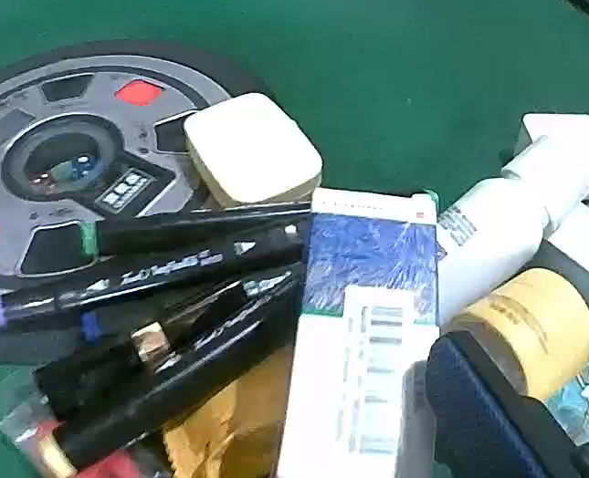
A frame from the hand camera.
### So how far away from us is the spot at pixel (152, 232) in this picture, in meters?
Around 0.202 meters.

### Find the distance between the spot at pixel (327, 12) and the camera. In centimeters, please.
It's 34.9 centimeters away.

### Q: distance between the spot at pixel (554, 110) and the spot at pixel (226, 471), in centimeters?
It's about 25.2 centimeters.

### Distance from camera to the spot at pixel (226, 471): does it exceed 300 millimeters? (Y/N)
N

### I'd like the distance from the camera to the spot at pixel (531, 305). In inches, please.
Somewhere near 6.2 inches.

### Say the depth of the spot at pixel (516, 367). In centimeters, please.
About 14.9 centimeters from the camera.

